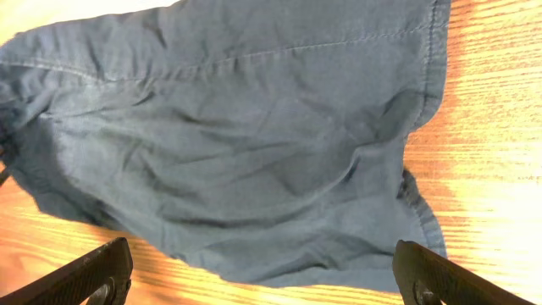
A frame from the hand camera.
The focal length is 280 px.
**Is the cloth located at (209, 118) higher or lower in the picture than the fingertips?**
higher

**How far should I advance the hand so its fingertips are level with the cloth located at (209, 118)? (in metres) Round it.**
0.17 meters

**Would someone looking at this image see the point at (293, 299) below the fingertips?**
yes

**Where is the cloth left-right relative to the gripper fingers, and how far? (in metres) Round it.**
0.05 meters left

